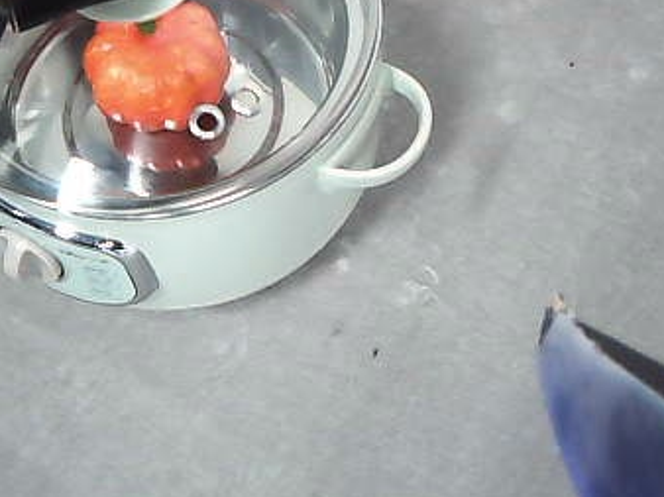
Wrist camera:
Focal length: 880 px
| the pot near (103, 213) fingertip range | 27.7 cm |
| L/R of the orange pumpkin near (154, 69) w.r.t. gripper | left |
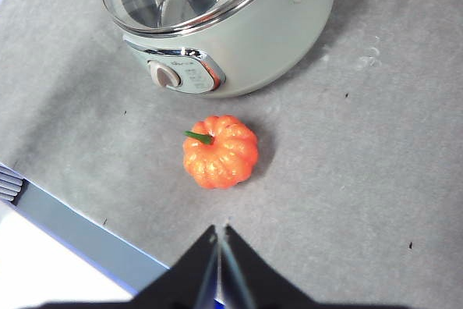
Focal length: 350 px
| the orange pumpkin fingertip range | 23.3 cm |
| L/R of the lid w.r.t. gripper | left |
